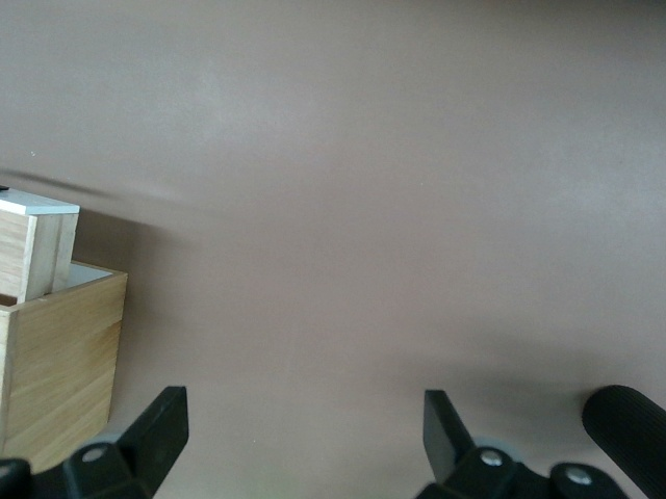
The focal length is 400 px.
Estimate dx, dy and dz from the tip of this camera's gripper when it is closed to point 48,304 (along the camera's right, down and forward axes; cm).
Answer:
(-31.2, 0.0, 28.4)

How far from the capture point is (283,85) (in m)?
0.547

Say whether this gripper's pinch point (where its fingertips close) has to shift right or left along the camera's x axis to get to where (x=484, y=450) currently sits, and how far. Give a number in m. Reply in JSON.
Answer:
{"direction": "right", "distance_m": 0.051}

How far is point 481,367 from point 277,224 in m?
0.362

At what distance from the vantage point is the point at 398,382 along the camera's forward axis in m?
0.597

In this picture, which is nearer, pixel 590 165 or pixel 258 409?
pixel 590 165

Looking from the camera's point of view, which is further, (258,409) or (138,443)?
(258,409)

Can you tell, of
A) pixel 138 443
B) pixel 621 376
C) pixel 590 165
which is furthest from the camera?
pixel 621 376

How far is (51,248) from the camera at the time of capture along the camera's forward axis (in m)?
0.444

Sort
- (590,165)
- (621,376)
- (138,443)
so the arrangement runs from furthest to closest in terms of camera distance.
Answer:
1. (621,376)
2. (590,165)
3. (138,443)

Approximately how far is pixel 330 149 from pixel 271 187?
3.90 inches

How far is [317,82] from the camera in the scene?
1.783 feet

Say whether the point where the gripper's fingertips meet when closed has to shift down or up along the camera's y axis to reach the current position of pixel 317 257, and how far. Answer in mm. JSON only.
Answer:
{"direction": "up", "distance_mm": 51}

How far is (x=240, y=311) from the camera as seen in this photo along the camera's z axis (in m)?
0.598

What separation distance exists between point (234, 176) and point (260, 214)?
65 mm

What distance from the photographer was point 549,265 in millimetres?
558

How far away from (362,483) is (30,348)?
0.493m

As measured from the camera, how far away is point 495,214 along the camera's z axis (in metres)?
0.553

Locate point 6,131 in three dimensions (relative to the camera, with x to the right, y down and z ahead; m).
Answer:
(-0.480, -0.175, 0.583)

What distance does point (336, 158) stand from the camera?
0.557 metres

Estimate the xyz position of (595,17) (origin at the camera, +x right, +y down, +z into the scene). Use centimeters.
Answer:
(33.2, -29.9, 50.9)

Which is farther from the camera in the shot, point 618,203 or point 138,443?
point 618,203

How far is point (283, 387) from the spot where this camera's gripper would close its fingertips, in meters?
0.476

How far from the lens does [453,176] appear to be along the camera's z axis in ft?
1.802

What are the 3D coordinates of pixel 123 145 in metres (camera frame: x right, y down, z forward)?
(-0.305, -0.153, 0.574)

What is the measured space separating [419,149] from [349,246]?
0.543 ft

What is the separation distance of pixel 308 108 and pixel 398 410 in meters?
0.457
